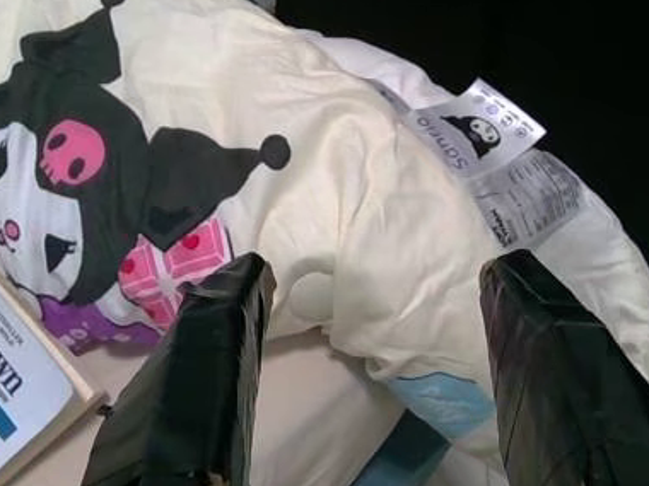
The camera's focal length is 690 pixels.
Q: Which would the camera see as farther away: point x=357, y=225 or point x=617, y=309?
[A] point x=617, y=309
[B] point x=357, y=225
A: A
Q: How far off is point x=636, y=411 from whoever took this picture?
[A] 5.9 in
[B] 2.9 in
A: B
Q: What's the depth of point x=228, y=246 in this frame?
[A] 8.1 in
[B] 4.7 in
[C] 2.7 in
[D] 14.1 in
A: D
